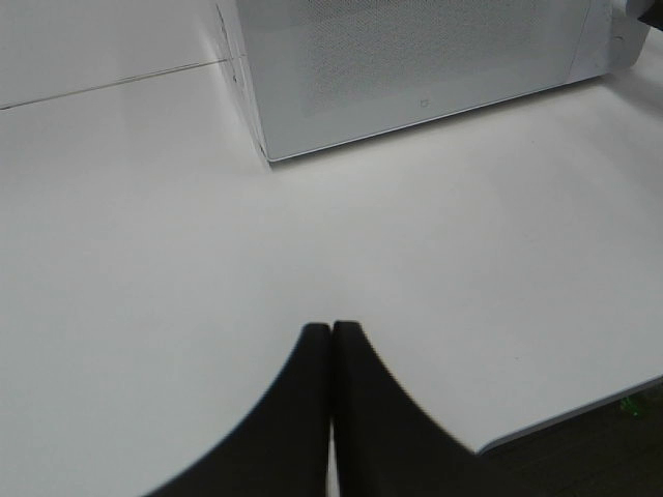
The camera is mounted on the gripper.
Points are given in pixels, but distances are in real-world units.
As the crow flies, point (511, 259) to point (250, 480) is 41.0 cm.
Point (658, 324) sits 38.8 cm from the camera.
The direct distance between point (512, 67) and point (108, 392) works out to 47.9 cm.
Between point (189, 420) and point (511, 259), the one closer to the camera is point (189, 420).
